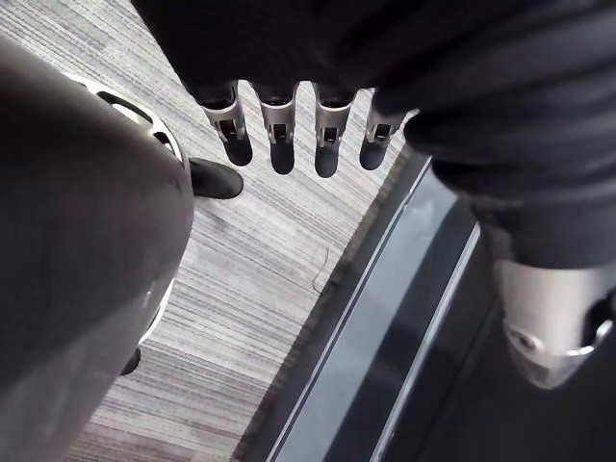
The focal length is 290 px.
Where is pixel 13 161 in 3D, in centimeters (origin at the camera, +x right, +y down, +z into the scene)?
(-7.6, -2.0, 7.3)

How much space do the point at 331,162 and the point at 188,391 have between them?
58.5 centimetres

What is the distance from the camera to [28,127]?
0.260ft

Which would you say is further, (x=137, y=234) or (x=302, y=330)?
(x=302, y=330)

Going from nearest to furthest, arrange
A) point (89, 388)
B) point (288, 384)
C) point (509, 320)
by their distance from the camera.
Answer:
point (509, 320), point (89, 388), point (288, 384)

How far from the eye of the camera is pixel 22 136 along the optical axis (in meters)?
0.076

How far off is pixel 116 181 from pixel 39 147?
3.5cm

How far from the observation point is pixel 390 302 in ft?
1.845

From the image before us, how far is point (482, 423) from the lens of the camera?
557 millimetres

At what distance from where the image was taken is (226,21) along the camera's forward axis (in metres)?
0.063

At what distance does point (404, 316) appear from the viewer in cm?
57.6

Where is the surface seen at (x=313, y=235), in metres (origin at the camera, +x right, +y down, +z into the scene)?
(-0.008, -0.009, 0.638)

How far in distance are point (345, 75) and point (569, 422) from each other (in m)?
0.632

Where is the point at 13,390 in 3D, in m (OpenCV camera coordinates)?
(-0.080, 0.040, 0.076)

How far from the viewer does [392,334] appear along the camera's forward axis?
1.866 ft

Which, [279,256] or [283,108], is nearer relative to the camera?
[283,108]

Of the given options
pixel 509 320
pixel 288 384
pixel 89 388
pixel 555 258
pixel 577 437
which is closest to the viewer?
pixel 555 258

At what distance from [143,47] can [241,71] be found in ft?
1.864

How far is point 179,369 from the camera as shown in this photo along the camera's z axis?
1.844 ft

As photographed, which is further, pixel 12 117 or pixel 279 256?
pixel 279 256

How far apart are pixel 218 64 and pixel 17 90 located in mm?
59

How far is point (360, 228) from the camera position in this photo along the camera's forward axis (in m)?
0.677

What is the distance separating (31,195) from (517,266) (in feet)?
0.423
